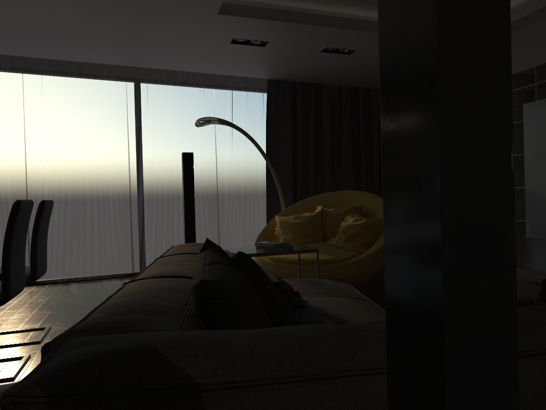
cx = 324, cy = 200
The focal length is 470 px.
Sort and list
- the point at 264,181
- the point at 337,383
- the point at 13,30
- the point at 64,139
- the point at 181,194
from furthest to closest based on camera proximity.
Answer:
the point at 264,181
the point at 181,194
the point at 64,139
the point at 13,30
the point at 337,383

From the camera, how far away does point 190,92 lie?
6187 millimetres

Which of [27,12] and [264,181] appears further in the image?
[264,181]

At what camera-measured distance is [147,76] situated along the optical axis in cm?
594

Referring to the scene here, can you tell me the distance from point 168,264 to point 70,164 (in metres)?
4.40

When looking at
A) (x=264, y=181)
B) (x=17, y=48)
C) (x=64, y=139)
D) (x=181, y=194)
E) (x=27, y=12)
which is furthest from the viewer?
(x=264, y=181)

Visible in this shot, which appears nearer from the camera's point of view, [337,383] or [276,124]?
[337,383]

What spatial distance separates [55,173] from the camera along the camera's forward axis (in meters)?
5.49

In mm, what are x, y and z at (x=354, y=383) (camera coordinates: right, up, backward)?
(47, -289, -742)

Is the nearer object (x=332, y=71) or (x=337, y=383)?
(x=337, y=383)

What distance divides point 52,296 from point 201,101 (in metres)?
2.98

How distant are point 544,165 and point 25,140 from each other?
5.55 meters

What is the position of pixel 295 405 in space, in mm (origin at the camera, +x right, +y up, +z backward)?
(-45, -313, -716)

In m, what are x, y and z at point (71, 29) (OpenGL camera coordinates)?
(-2.28, 1.54, -4.22)

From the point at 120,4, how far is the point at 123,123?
2.37 metres

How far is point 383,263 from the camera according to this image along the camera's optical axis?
4.39 meters

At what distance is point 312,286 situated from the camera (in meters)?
2.62

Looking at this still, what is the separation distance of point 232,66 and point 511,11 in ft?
10.1

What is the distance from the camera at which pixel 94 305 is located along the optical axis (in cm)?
430

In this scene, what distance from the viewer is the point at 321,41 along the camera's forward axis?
472cm

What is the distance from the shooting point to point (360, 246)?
4445 millimetres

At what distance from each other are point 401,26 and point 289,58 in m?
5.12

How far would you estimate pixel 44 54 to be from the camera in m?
4.91
